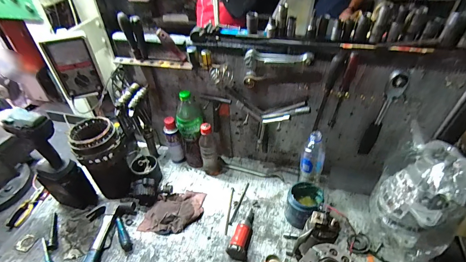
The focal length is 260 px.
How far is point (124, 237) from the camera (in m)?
0.719
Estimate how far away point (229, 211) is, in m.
0.781
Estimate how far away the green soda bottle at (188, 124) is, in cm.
83.2
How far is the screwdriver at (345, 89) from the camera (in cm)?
63.7
